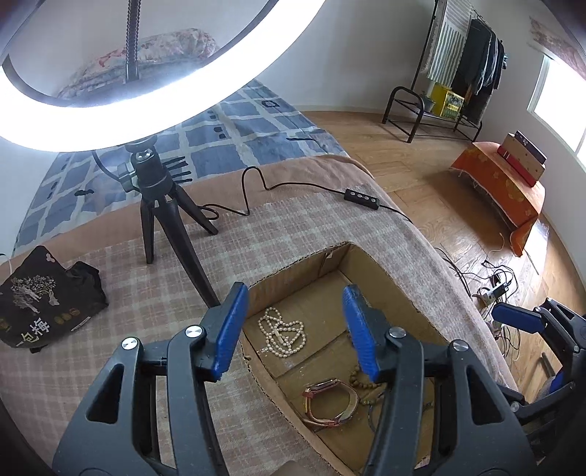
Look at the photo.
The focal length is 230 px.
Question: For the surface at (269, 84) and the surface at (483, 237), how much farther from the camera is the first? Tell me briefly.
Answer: The surface at (269, 84) is 1.2 ft farther back.

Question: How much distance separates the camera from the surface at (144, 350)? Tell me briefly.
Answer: Roughly 0.2 ft from the viewpoint.

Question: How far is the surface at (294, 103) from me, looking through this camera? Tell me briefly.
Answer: It's roughly 4.8 ft from the lens.

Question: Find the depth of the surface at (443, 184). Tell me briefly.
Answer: Estimated at 3.8 ft.

